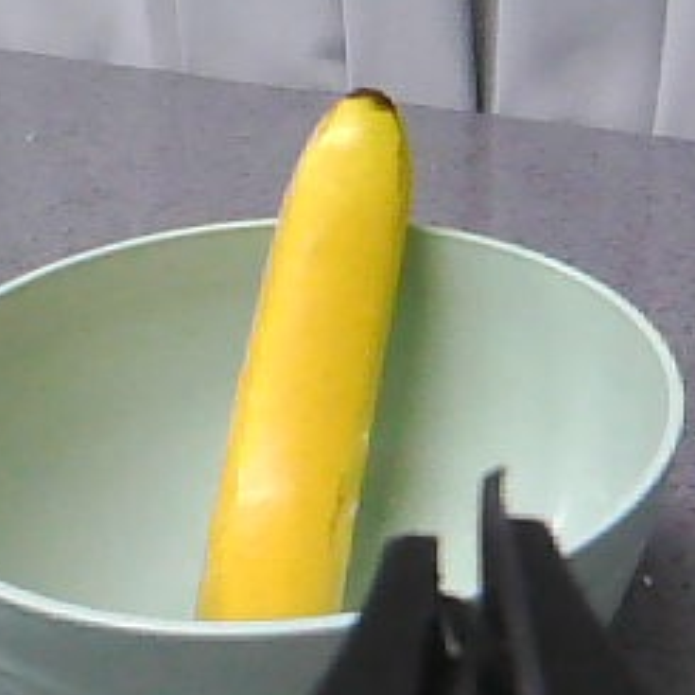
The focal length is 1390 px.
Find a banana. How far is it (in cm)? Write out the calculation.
Position in the image: (279, 534)
Opposite edges: (248, 346), (382, 370)
Size in pixels = sqrt((382 - 248)^2 + (370 - 346)^2) = 136 px
Physical size ≈ 3.9 cm
Depth = focal length * physical size / size in pixels = 1390 * 3.9 / 136 = 39.9 cm
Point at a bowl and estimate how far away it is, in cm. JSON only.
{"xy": [46, 441], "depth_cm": 40.5}
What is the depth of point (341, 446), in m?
0.39
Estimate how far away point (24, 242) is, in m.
0.66
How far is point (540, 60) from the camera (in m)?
0.82
